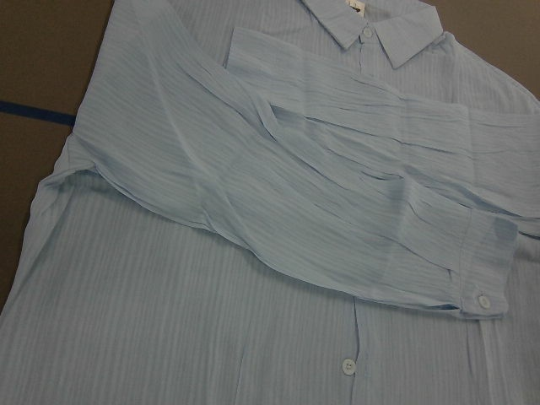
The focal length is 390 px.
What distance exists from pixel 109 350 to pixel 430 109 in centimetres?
40.6

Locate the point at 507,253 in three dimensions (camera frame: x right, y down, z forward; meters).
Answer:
(0.246, 0.051, 0.407)

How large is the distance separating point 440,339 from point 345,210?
0.15 metres

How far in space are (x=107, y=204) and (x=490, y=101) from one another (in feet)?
1.51

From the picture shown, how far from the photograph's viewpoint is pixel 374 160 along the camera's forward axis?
1.325 ft

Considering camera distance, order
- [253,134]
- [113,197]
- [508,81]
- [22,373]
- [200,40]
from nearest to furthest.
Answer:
[22,373] < [113,197] < [253,134] < [200,40] < [508,81]

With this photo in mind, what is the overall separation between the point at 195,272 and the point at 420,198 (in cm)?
23.3

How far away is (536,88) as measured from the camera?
529 millimetres

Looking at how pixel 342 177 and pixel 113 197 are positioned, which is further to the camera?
pixel 342 177

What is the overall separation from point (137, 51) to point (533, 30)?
563 mm

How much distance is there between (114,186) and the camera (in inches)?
12.26

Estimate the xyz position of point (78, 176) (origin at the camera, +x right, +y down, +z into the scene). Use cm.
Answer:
(-15.2, -2.2, 31.1)

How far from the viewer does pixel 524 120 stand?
0.49 metres

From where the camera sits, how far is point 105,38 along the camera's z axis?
358mm

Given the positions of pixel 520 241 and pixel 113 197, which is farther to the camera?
pixel 520 241

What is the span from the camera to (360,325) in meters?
0.34

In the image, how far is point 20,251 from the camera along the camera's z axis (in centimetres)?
28.4

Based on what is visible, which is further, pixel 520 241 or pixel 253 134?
pixel 520 241

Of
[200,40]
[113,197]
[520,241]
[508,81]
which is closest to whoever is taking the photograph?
[113,197]

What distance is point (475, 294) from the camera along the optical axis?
382 millimetres

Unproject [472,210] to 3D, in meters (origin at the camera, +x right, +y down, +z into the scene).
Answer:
(0.211, 0.006, 0.410)

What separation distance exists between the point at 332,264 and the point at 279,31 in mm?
257

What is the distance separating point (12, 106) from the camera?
12.46 inches
